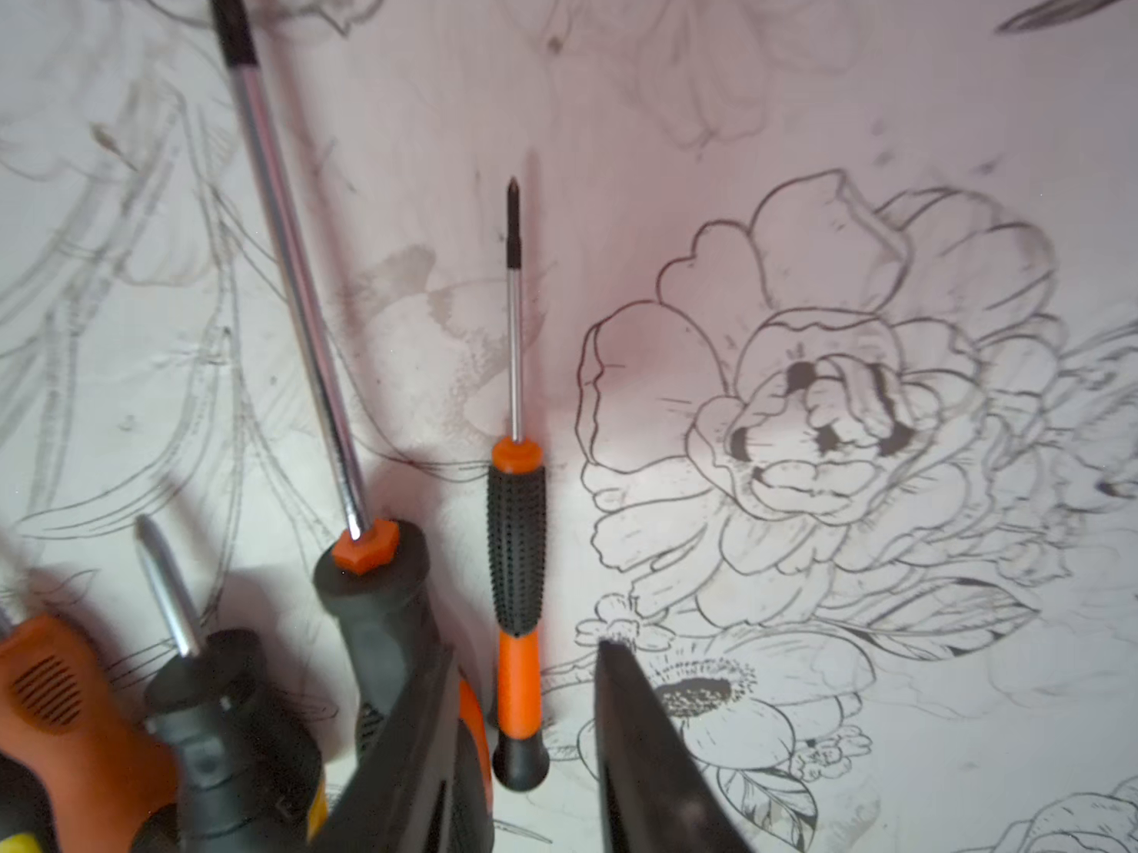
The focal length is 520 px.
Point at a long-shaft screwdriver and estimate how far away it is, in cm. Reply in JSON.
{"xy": [515, 473], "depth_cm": 11.0}
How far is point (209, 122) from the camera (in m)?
0.096
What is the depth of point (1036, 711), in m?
0.150
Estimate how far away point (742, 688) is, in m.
0.147
